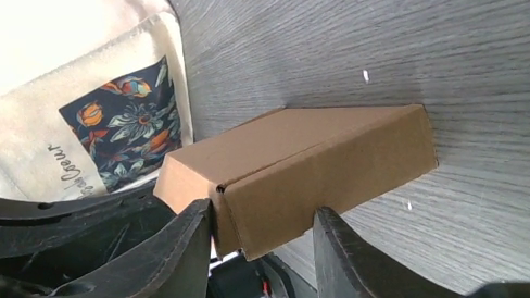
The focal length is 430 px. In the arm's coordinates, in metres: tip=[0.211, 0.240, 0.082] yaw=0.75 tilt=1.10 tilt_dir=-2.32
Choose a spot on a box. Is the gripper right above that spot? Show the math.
Box: at (294, 161)
Spot straight below the gripper: (419, 144)
Gap right in the image ≈ -0.003 m
Gap up in the image ≈ 0.017 m (as if seen from straight overhead; perspective puts the point's pixel below the landing spot)
Image right, in the arm's axes = (cos(yaw), sin(yaw)) = (cos(0.75), sin(0.75)) = (0.732, 0.682)
Image up, in the arm's axes = (-sin(yaw), cos(yaw)) = (-0.682, 0.732)
Move = gap right × image right + gap up × image up = -0.003 × (0.732, 0.682) + 0.017 × (-0.682, 0.732) = (-0.014, 0.010) m
Goal = tip + move = (0.211, 0.240) + (-0.014, 0.010) = (0.197, 0.250) m
Length of the move = √((-0.014)² + 0.010²) = 0.017 m
Lined up (within 0.02 m)? 0.017 < 0.02, so yes
